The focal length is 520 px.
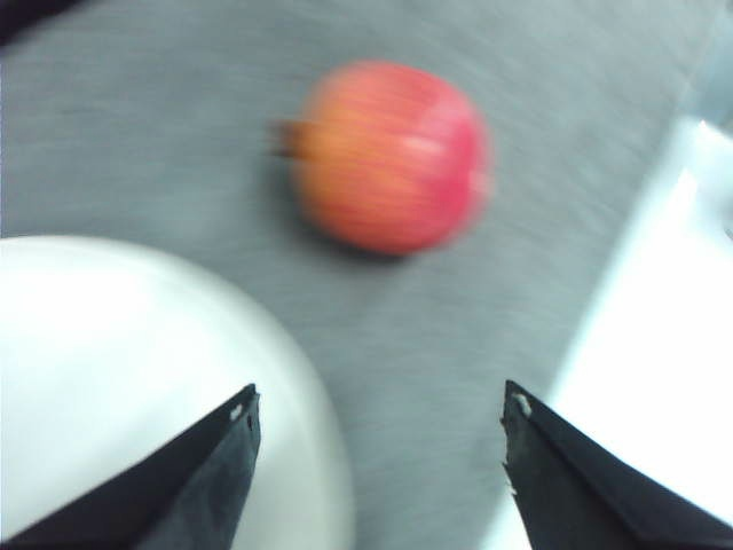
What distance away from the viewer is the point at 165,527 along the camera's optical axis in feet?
0.255

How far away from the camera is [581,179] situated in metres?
0.316

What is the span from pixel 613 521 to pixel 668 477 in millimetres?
206

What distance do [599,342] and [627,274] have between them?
4.7 centimetres

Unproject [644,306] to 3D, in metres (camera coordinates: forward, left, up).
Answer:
(0.286, -0.144, -0.018)

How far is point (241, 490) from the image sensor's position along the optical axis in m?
0.109

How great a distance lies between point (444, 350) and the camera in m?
0.246

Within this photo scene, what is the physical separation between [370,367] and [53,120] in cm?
19.7

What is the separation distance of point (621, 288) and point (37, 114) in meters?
0.314

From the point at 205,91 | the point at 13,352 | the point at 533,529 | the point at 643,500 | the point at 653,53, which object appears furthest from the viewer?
the point at 653,53

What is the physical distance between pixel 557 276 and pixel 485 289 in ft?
0.147

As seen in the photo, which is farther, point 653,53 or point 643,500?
point 653,53

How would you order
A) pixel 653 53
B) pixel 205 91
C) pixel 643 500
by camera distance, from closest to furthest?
pixel 643 500, pixel 205 91, pixel 653 53

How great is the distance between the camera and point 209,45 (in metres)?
0.298

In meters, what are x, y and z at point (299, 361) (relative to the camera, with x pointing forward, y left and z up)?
(0.229, 0.036, -0.039)

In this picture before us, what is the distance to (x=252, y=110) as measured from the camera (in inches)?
11.23

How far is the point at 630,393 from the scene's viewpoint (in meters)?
0.260

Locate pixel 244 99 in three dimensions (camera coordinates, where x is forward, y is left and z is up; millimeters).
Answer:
(287, 75, 96)

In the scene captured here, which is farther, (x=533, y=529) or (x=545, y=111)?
(x=545, y=111)

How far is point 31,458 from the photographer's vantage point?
19.1 cm

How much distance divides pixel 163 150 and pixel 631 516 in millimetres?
257

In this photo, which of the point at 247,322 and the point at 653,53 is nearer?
the point at 247,322

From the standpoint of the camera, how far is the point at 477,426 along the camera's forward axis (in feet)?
0.769
